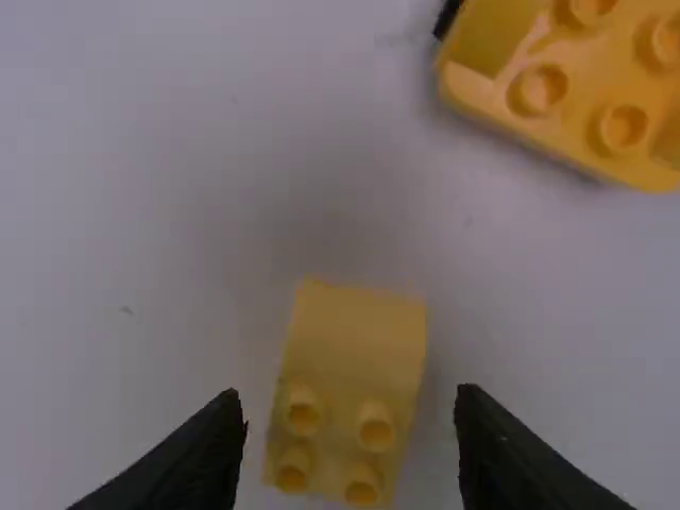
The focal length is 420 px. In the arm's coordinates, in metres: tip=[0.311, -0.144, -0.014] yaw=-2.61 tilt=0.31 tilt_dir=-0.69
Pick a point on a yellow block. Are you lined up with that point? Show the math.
Yellow block: at (350, 356)
Spot straight below the gripper: (351, 409)
Error right in the image ~ 0.000 m
Error up in the image ~ 0.014 m
Image right, in the arm's axes = (cos(yaw), sin(yaw)) = (cos(-2.61), sin(-2.61)) = (-0.862, -0.507)
Image up, in the arm's axes = (-sin(yaw), cos(yaw)) = (0.507, -0.862)
Move = error right * image right + error up * image up = 0.000 * (-0.862, -0.507) + 0.014 * (0.507, -0.862) = (0.007, -0.012) m
Goal = tip + move = (0.311, -0.144) + (0.007, -0.012) = (0.318, -0.156) m
Length of the move = sqrt(0.007**2 + (-0.012)**2) = 0.014 m
Lined up (within 0.02 m)? 0.014 < 0.02, so yes
